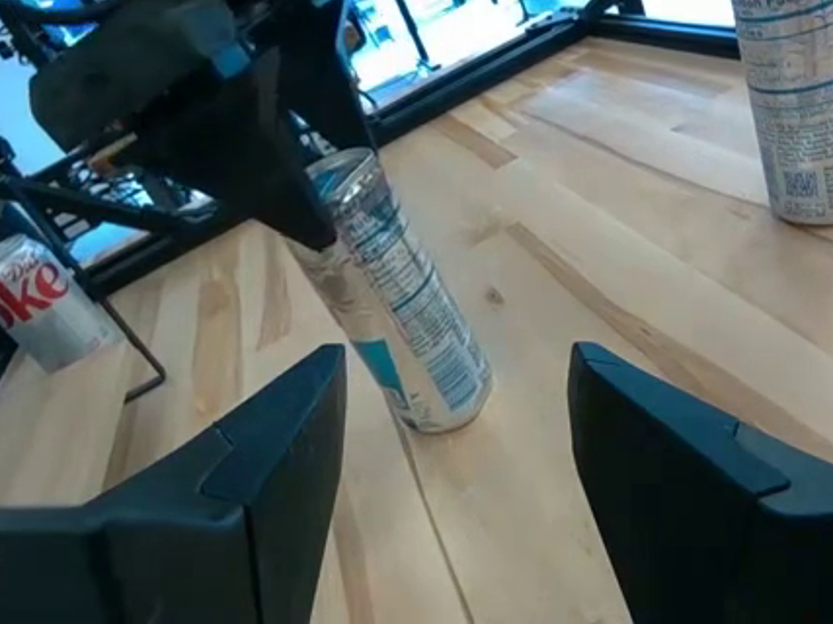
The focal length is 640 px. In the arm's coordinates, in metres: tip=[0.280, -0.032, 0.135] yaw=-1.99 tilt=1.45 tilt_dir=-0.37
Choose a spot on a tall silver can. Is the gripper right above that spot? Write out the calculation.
Tall silver can: at (375, 275)
Spot straight below the gripper: below the picture
Offset right in the picture: about -0.045 m
Offset up in the picture: about 0.134 m
Picture right, in the arm's axes = (cos(yaw), sin(yaw)) = (cos(-1.99), sin(-1.99)) = (-0.407, -0.913)
Picture up, in the arm's axes = (-sin(yaw), cos(yaw)) = (0.913, -0.407)
Move = offset right * picture right + offset up * picture up = -0.045 * (-0.407, -0.913) + 0.134 * (0.913, -0.407) = (0.141, -0.013) m
Target = tip + move = (0.280, -0.032) + (0.141, -0.013) = (0.421, -0.045) m
Length of the move = sqrt(0.141^2 + (-0.013)^2) = 0.142 m
Lined up (within 0.02 m)? 0.142 >= 0.02, so no
